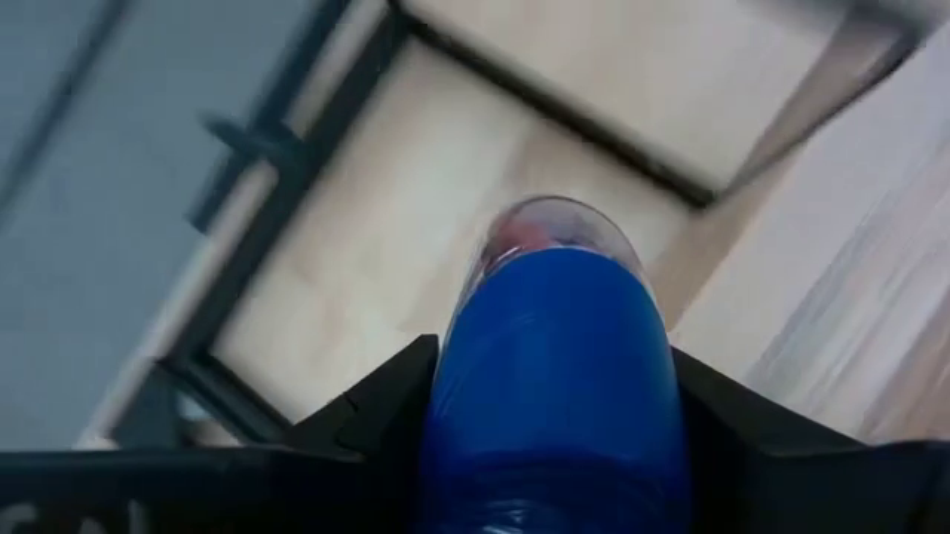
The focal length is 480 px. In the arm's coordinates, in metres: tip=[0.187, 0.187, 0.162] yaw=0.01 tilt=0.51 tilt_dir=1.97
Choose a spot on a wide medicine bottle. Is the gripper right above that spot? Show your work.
Wide medicine bottle: at (552, 370)
Spot straight below the gripper: (524, 355)
Gap right in the picture ~ 0.009 m
Gap up in the picture ~ 0.000 m
Picture right, in the arm's axes = (cos(yaw), sin(yaw)) = (cos(0.01), sin(0.01)) = (1.000, 0.010)
Picture up, in the arm's axes = (-sin(yaw), cos(yaw)) = (-0.010, 1.000)
Move = gap right * picture right + gap up * picture up = 0.009 * (1.000, 0.010) + 0.000 * (-0.010, 1.000) = (0.009, 0.000) m
New position = tip + move = (0.187, 0.187) + (0.009, 0.000) = (0.196, 0.187) m
Length of the move = sqrt(0.009**2 + 0.000**2) = 0.009 m
Lined up (within 0.02 m)? 0.009 < 0.02, so yes
